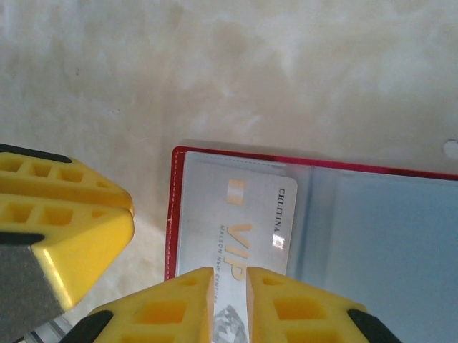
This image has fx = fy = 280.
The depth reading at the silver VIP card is 13.1 cm.
